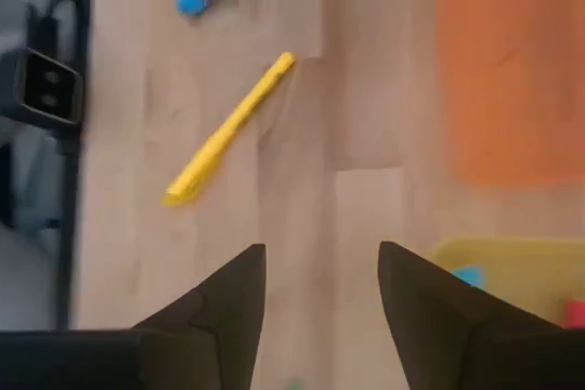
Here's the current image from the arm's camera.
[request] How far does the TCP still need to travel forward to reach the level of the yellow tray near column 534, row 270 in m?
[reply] Approx. 0.069 m.
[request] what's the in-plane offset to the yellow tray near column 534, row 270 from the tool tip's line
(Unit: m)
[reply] That's 0.122 m to the right and 0.048 m down.
